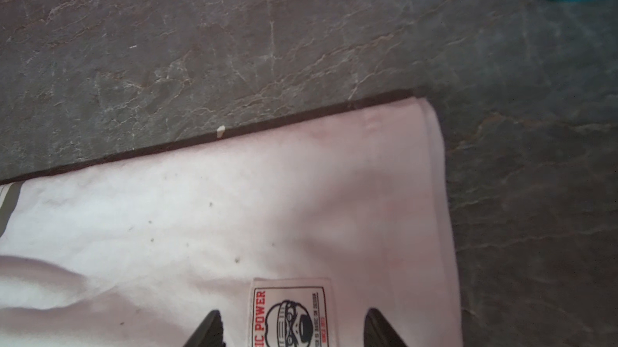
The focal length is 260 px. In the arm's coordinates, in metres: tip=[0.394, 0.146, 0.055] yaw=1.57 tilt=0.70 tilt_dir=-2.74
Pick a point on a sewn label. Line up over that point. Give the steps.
Sewn label: at (291, 329)
Where the gripper would land: (308, 301)
Error right in the image ≈ -0.008 m
Error up in the image ≈ -0.011 m
Image right, in the arm's axes = (cos(yaw), sin(yaw)) = (cos(1.57), sin(1.57)) = (0.001, 1.000)
Image up, in the arm's axes = (-sin(yaw), cos(yaw)) = (-1.000, 0.001)
Move = error right · image right + error up · image up = -0.008 · (0.001, 1.000) + (-0.011) · (-1.000, 0.001) = (0.011, -0.008) m
Goal = tip + move = (0.394, 0.146) + (0.011, -0.008) = (0.405, 0.138) m
Distance to move = √(0.011² + (-0.008)²) = 0.014 m
Already lined up (within 0.02 m)? 0.014 < 0.02, so yes
